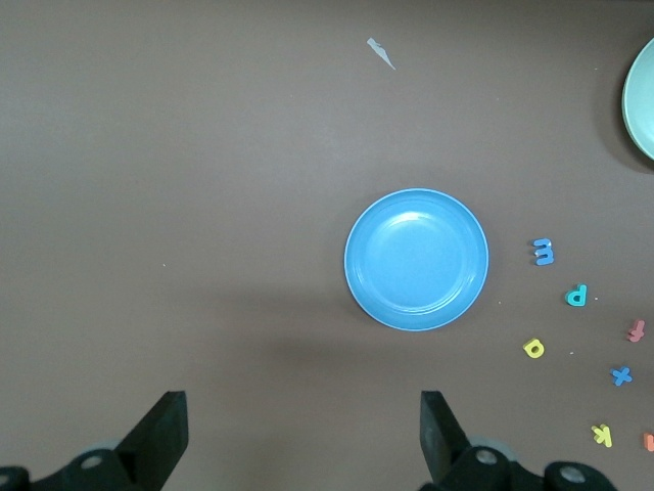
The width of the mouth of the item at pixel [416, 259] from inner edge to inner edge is 18.6 cm.
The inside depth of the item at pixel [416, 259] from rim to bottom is 1.7 cm.
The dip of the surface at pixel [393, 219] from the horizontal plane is 7°.
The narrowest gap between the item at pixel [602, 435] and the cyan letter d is 18.4 cm.
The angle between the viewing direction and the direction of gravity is 5°.
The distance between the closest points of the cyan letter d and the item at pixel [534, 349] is 6.8 cm.
